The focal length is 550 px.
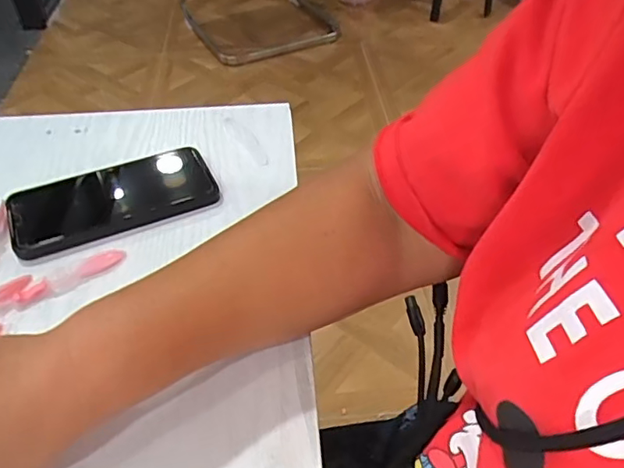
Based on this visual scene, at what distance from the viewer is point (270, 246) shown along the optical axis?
0.303 meters

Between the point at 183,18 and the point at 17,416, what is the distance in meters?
2.271

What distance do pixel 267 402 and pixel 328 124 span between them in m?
1.401

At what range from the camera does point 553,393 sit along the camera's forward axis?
0.654 ft

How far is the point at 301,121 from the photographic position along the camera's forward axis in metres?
1.628

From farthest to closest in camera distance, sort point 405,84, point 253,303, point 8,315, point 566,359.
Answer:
point 405,84 > point 8,315 > point 253,303 > point 566,359

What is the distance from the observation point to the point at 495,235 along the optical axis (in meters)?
0.256

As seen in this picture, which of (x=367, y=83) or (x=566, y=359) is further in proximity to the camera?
(x=367, y=83)

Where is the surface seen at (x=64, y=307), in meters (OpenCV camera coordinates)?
(-0.176, 0.052, 0.394)

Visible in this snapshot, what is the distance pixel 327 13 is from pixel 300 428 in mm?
2204

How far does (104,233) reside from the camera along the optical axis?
1.398 ft

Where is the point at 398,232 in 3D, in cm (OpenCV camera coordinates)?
(5.0, -0.1, 32.0)

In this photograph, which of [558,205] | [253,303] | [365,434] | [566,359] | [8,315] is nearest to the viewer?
[566,359]

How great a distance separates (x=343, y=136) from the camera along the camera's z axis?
1.641m

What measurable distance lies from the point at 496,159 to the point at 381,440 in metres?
0.313

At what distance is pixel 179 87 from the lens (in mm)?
1957

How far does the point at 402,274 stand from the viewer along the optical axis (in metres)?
0.328

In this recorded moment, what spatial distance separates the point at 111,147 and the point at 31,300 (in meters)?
0.177

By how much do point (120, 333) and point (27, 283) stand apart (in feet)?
0.496

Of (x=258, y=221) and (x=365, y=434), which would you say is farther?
(x=365, y=434)

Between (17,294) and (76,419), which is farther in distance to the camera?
(17,294)

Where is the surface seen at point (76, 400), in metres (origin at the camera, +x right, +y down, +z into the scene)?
(-0.112, 0.079, 0.265)

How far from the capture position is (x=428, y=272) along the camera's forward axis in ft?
1.098
